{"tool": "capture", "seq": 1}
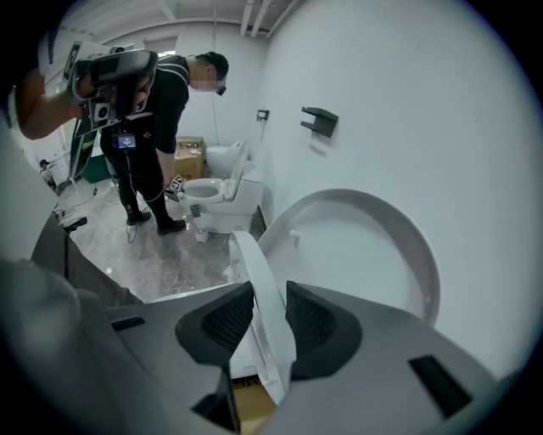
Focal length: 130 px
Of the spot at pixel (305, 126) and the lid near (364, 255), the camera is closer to the lid near (364, 255).
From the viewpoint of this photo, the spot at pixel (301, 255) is 27 cm away.
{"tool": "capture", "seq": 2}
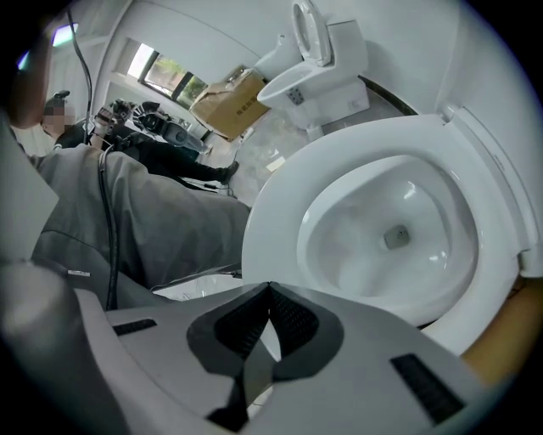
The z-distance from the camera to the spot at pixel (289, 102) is 57 cm.
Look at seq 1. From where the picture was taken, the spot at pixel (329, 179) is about 49 cm away.
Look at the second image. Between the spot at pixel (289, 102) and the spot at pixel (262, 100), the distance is 18 cm.
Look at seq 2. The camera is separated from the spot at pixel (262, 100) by 63 cm.
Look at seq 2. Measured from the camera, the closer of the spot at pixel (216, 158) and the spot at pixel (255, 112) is the spot at pixel (255, 112).
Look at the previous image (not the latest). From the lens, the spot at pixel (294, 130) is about 71 cm away.
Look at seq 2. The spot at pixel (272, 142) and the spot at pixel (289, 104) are 44 cm apart.
